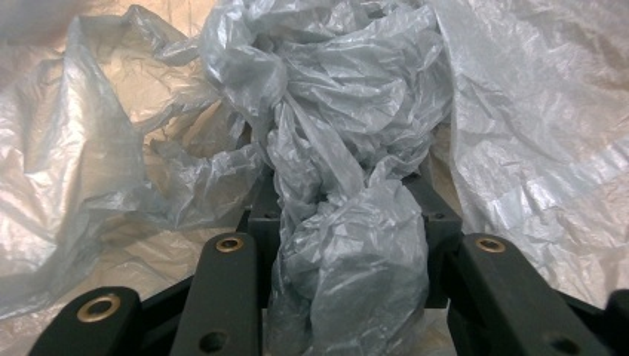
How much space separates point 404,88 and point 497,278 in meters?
0.052

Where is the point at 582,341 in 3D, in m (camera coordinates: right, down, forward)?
(0.043, 0.026, 0.051)

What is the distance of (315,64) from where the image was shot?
0.286 feet

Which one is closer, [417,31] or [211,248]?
[211,248]

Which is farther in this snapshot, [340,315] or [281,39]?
[281,39]

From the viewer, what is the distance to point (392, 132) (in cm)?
8.7

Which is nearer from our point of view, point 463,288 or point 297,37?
point 463,288

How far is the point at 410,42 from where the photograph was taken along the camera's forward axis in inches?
3.47

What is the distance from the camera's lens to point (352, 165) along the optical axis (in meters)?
0.081

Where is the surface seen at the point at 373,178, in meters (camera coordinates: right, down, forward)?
(0.015, 0.000, 0.085)

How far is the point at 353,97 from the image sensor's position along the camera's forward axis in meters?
0.084

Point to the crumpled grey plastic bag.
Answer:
(349,149)

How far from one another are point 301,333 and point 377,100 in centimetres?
6.2

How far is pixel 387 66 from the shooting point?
8.7 centimetres

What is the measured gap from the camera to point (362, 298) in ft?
0.222

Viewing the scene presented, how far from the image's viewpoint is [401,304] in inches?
2.77

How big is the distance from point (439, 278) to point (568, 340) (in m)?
0.030

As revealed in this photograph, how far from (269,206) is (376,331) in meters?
0.038
